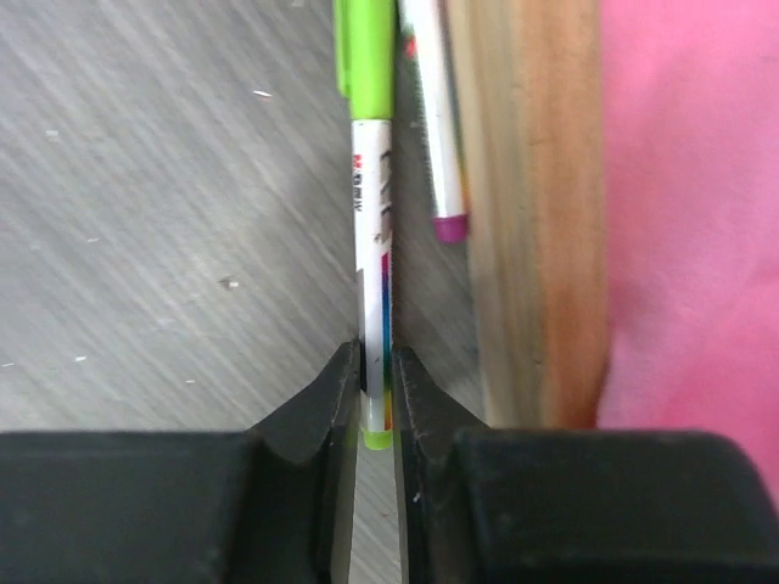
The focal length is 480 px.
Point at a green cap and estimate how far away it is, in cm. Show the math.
Location: (363, 31)
Endpoints: (336, 59), (393, 59)
Size in pixels = 393 - 336 = 57 px
Physical size: about 1.4 cm
Distance = focal length * physical size / size in pixels = 480 * 1.4 / 57 = 11.8 cm
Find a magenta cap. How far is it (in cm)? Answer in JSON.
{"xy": [450, 228], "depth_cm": 13.5}
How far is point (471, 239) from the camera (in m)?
0.137
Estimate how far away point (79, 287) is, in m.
0.138
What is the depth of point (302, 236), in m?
0.140
